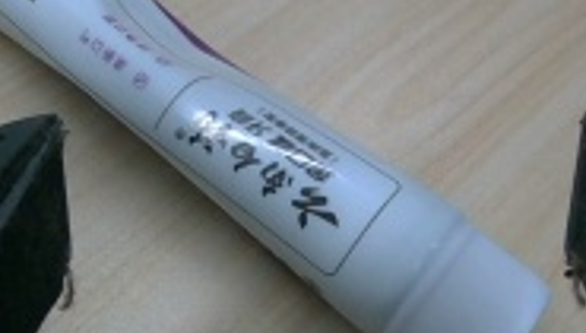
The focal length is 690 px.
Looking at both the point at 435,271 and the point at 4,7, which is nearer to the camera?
the point at 435,271

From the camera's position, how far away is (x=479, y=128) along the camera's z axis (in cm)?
17.2

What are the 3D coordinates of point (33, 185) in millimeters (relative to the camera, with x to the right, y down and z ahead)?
(-32, 2, 84)

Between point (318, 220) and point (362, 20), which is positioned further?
point (362, 20)

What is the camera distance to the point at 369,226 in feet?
0.407

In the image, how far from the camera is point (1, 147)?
0.085m

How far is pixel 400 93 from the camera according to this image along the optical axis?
0.175 meters

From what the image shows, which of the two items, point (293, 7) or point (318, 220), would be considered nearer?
point (318, 220)

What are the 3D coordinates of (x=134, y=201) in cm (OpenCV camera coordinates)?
(-3.5, 0.8, 15.2)

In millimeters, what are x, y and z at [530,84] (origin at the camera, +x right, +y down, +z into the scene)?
(62, -22, 182)

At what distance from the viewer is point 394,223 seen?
12.4 centimetres

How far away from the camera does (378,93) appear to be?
0.572 feet

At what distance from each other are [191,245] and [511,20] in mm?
111

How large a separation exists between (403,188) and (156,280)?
2.13 inches

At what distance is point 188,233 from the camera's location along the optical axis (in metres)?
0.149

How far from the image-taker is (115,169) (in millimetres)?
155

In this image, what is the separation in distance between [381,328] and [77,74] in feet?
0.262

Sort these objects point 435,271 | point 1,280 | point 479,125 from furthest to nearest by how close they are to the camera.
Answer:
point 479,125
point 435,271
point 1,280

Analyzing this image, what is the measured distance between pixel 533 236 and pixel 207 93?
8.0 cm

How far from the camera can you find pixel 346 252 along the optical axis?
0.124 meters

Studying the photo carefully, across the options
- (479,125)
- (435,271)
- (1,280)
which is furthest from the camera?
(479,125)

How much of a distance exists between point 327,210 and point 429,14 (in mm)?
89

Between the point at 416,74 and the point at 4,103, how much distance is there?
103 mm
